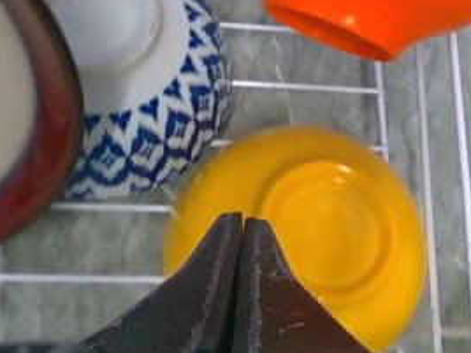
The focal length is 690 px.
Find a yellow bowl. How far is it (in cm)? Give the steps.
Location: (343, 218)
Opposite edges: (193, 180), (423, 268)
Size in pixels = √((423 - 193)² + (268 - 180)²) = 246 px
Actual size ≈ 9.6 cm
Depth = focal length · actual size / size in pixels = 690 · 9.6 / 246 = 26.9 cm
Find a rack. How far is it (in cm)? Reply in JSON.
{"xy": [51, 285], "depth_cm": 30.2}
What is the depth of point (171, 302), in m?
0.095
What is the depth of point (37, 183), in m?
0.241
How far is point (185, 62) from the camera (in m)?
0.271
